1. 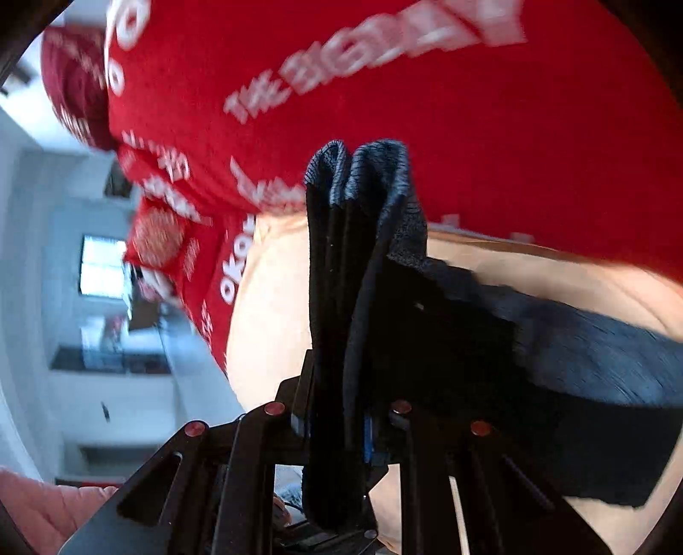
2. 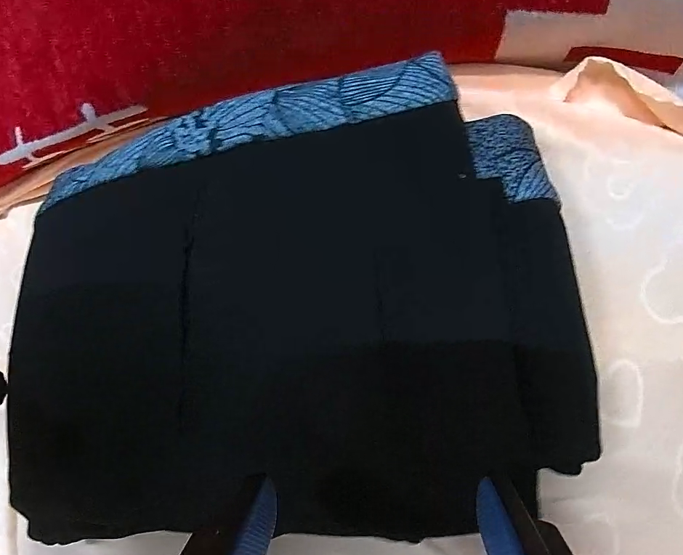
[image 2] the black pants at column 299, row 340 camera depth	152 mm
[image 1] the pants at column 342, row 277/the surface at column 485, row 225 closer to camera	the pants at column 342, row 277
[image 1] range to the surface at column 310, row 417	78 mm
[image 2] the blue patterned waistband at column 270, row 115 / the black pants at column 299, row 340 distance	98 mm
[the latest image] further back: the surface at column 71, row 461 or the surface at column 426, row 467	the surface at column 71, row 461
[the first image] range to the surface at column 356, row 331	87 mm
